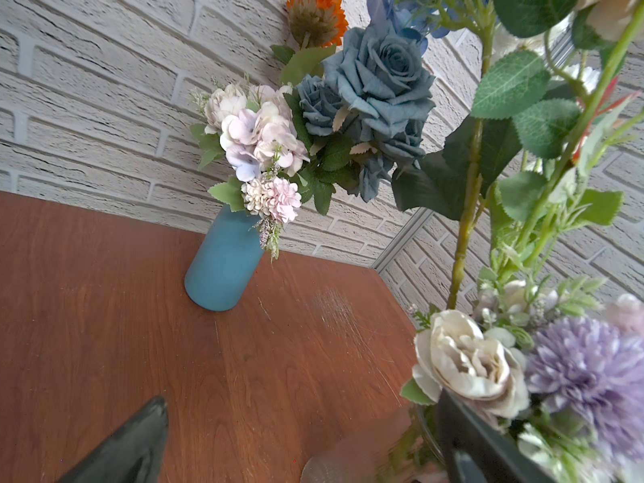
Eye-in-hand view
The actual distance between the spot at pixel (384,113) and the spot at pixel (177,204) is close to 463 millimetres.
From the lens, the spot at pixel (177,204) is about 534 millimetres away.
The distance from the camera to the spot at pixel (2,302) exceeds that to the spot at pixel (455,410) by 199 millimetres.
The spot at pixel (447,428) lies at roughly 86 millimetres from the camera.
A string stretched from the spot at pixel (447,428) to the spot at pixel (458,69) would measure 716 millimetres.
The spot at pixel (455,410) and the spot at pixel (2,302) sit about 454 millimetres from each other.
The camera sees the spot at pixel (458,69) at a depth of 622 millimetres.
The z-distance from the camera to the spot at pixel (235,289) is 427 millimetres.
